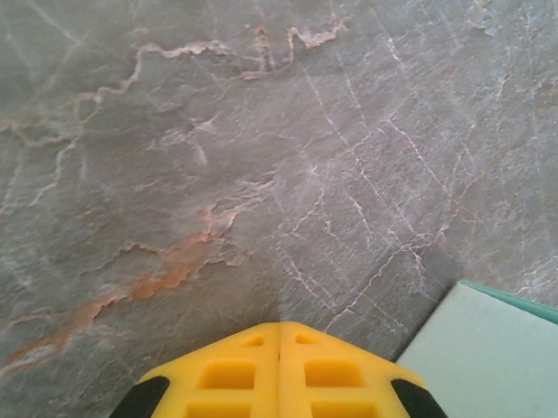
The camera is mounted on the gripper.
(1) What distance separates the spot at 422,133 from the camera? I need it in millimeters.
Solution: Approximately 103 millimeters.
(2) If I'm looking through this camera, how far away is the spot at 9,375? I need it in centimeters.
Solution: Approximately 7.1 centimeters.
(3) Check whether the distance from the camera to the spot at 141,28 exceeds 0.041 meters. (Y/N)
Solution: Y.
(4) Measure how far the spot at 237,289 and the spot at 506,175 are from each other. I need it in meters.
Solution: Approximately 0.097 meters.
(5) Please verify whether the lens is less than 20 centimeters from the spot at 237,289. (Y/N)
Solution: Y.
